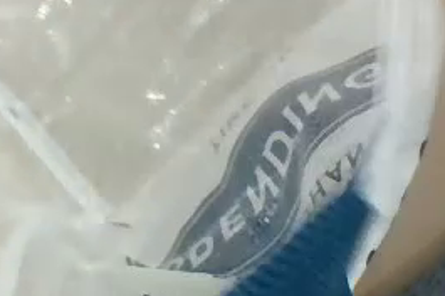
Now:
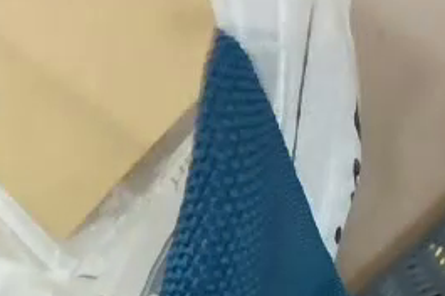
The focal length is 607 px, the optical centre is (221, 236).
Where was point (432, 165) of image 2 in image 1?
[434, 204]
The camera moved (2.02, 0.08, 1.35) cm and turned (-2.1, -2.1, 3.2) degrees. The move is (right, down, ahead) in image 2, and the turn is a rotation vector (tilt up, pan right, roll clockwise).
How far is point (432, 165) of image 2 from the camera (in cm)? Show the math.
Same point in image 1: (434, 204)
Lens distortion: too large to triangulate
Depth by eye ≈ 35.9 cm
